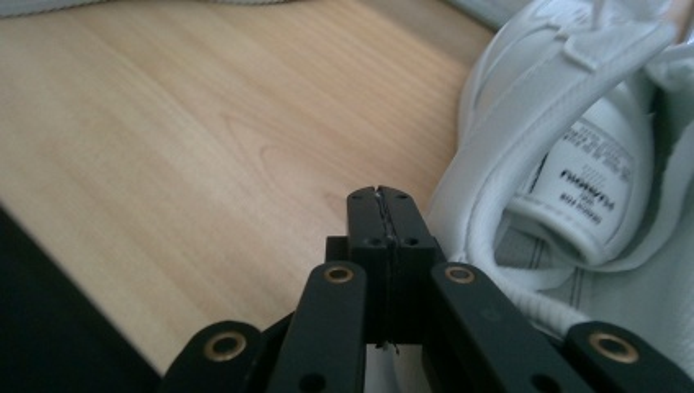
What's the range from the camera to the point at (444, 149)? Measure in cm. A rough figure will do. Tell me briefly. From the lens, the point at (444, 149) is about 21 centimetres away.
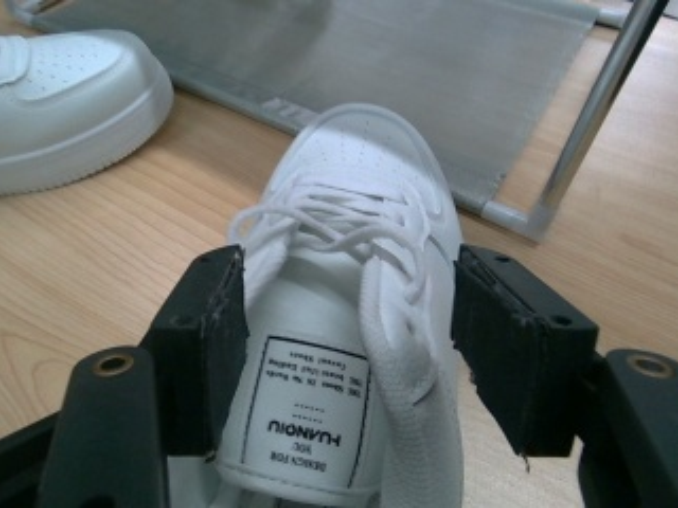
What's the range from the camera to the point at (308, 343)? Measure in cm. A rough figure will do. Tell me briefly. From the lens, the point at (308, 343) is about 14 centimetres away.
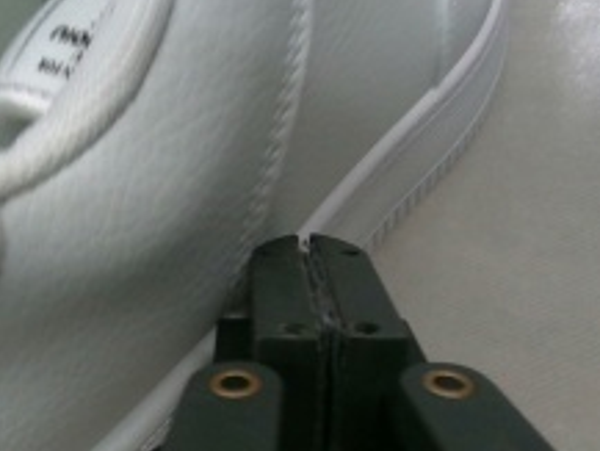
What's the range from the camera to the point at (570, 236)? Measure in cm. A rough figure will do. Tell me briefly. From the lens, the point at (570, 236) is about 16 centimetres away.
